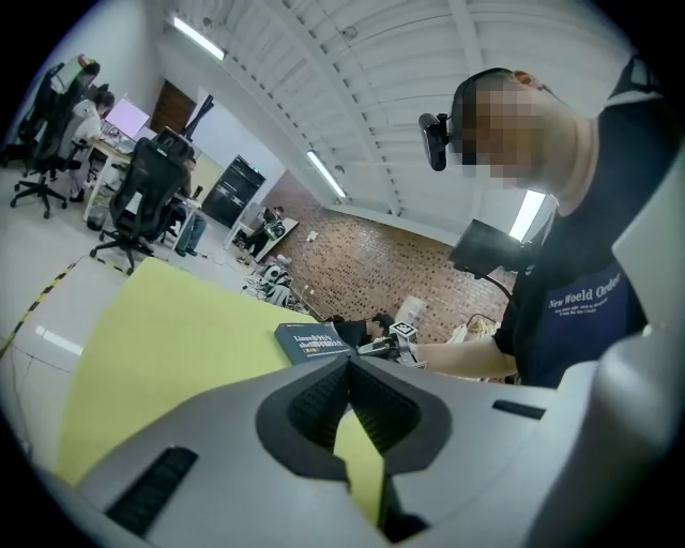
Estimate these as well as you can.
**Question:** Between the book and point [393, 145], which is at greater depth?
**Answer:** Point [393, 145]

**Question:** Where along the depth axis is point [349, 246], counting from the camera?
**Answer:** 3.56 metres

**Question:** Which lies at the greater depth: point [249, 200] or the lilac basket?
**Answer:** Can't see any lilac basket

